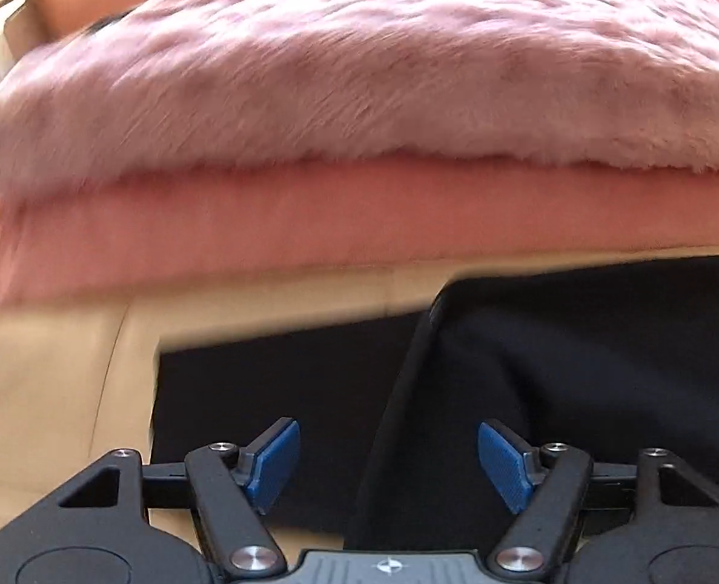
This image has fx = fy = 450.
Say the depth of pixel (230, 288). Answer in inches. 12.1 in
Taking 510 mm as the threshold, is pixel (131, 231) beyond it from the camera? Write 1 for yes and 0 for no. 0
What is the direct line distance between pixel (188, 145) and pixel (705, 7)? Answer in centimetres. 103.9 cm
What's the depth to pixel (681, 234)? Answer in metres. 0.293 m
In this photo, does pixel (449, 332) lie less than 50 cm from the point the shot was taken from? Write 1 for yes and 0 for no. 1
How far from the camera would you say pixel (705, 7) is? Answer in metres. 0.603 m
